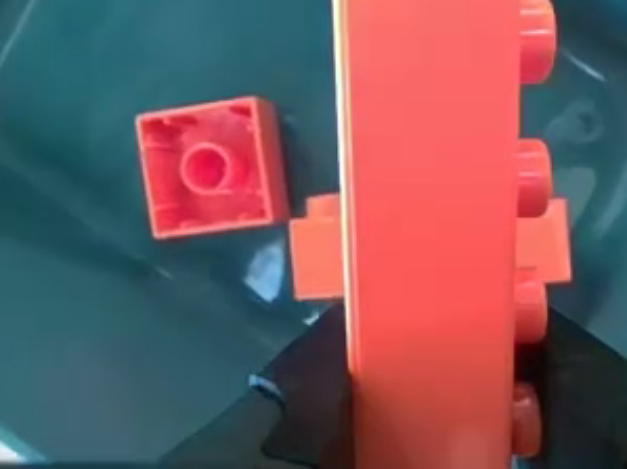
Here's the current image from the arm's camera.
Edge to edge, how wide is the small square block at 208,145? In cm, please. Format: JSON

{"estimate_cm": 3.5}

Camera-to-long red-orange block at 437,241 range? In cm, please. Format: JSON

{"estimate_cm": 8.0}

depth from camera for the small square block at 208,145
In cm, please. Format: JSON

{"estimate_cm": 17.1}

